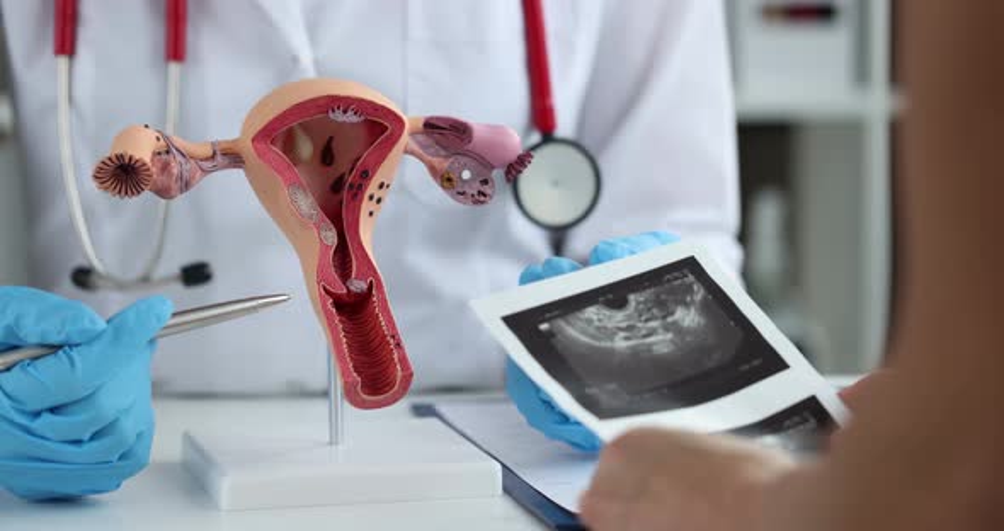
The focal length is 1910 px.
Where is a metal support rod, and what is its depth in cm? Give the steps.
Position in the image: (336, 405)
Edge pixels: (330, 353), (337, 445)
Apparent span = √((337 − 330)² + (445 − 353)²) = 92 px
True span ≈ 4.1 cm
Distance from the camera = focal length × true span ÷ apparent span = 1910 × 4.1 ÷ 92 = 85.1 cm
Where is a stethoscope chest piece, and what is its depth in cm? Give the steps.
Position in the image: (559, 184)
Edge pixels: (545, 228), (570, 142)
Apparent span = √((570 − 545)² + (228 − 142)²) = 90 px
True span ≈ 5.0 cm
Distance from the camera = focal length × true span ÷ apparent span = 1910 × 5.0 ÷ 90 = 106.1 cm
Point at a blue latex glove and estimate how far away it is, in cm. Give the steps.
Position in the image: (531, 390)
Edge pixels: (538, 429), (606, 240)
Apparent span = √((606 − 538)² + (429 − 240)²) = 201 px
True span ≈ 9.5 cm
Distance from the camera = focal length × true span ÷ apparent span = 1910 × 9.5 ÷ 201 = 90.3 cm
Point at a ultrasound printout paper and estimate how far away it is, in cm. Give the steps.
Position in the image: (664, 351)
Edge pixels: (473, 303), (844, 409)
Apparent span = √((844 − 473)² + (409 − 303)²) = 386 px
True span ≈ 16.3 cm
Distance from the camera = focal length × true span ÷ apparent span = 1910 × 16.3 ÷ 386 = 80.7 cm
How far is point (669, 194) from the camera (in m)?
1.127
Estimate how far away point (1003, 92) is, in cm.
55.4
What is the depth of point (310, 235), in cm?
83.3
